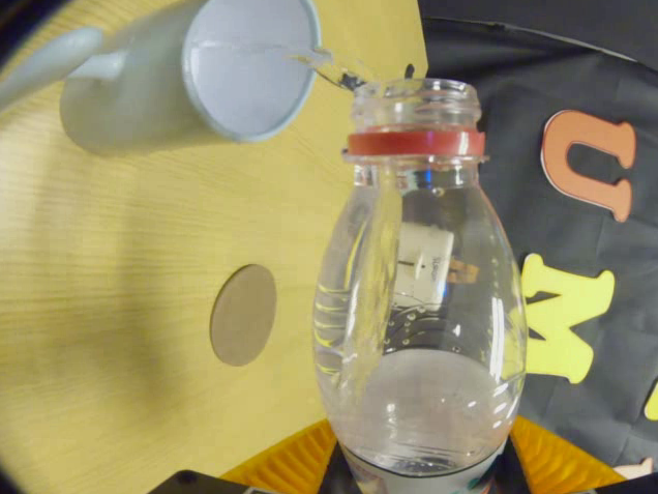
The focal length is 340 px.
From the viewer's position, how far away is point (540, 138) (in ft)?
2.39

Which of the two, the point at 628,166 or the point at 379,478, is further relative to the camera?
the point at 628,166

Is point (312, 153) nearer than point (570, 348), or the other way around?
point (312, 153)

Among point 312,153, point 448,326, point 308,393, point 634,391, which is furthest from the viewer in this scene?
point 634,391

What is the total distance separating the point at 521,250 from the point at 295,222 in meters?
0.60

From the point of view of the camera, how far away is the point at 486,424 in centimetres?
7.3

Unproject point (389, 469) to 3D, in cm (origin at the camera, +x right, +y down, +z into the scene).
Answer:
(1.3, 7.6, 8.0)

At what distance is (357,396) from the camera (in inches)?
3.23

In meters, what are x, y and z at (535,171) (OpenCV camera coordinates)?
(0.505, -0.240, 0.731)

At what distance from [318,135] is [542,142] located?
2.177 feet

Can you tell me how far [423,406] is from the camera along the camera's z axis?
0.07 meters

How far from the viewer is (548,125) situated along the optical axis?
2.372ft

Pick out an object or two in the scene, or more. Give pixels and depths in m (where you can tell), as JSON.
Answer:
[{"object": "round brown coaster", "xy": [243, 314], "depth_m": 0.336}, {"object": "light grey cup", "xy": [197, 70]}, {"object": "clear plastic bottle", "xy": [419, 314]}, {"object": "wooden table", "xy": [83, 345]}, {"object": "black cloth wall", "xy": [629, 71], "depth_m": 0.630}]

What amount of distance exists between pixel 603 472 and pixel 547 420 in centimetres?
94.3

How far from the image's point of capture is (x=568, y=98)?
0.71 m

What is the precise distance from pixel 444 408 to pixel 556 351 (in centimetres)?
87.0

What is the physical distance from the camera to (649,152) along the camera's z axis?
2.116 ft

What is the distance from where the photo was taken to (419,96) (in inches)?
2.92
